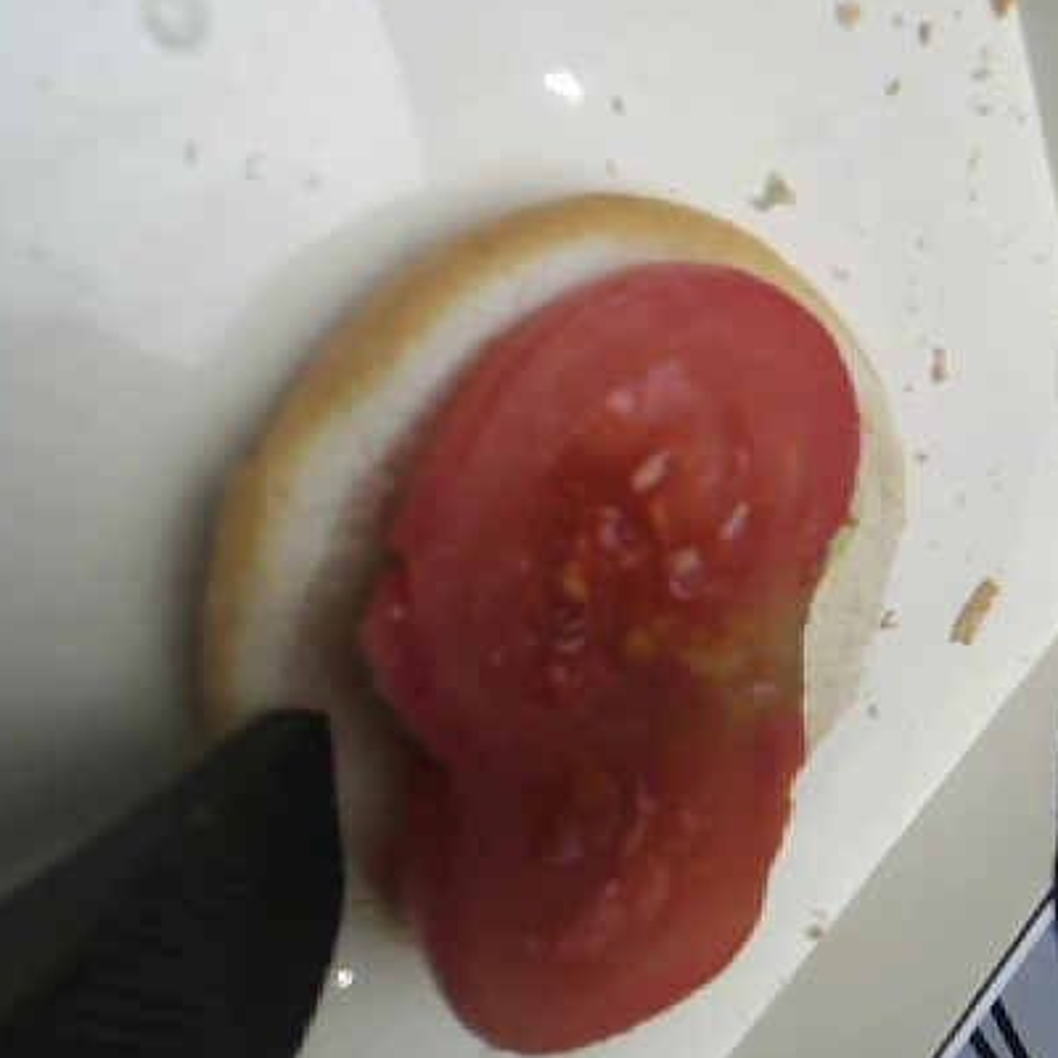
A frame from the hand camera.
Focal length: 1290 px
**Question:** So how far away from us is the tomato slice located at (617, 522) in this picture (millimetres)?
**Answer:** 130

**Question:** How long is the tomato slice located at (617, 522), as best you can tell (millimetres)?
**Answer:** 85

